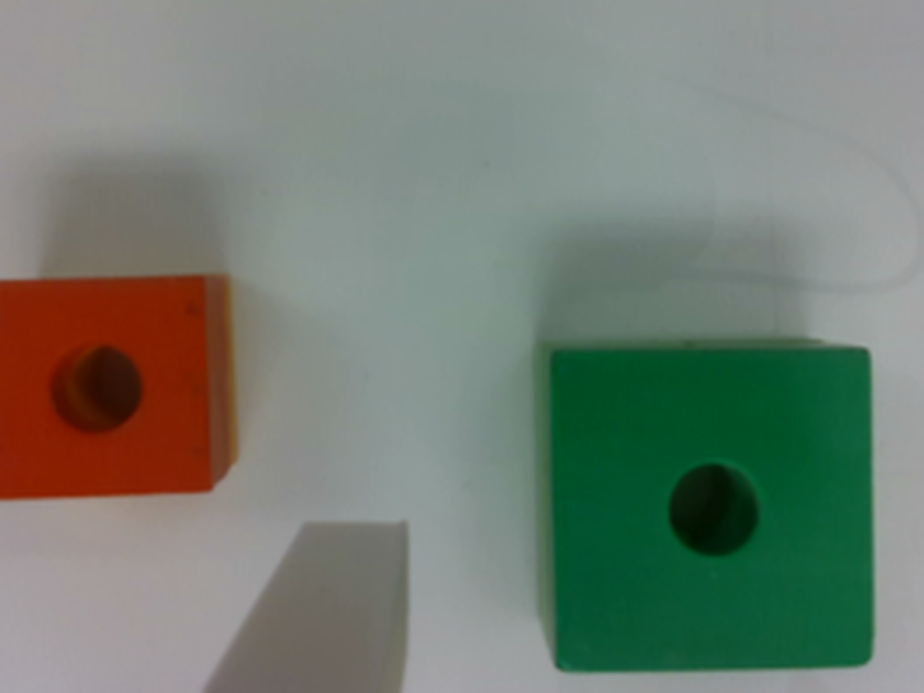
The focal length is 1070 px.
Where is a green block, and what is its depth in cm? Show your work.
Position in the image: (712, 544)
Opposite edges: (549, 509), (868, 505)
Size in pixels = √((868 − 549)² + (509 − 505)²) = 319 px
Physical size ≈ 5.4 cm
Distance from the camera = focal length × physical size ÷ size in pixels = 1070 × 5.4 ÷ 319 = 18.1 cm
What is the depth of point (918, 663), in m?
0.213
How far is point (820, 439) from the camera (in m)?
0.184
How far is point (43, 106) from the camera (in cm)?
21.0
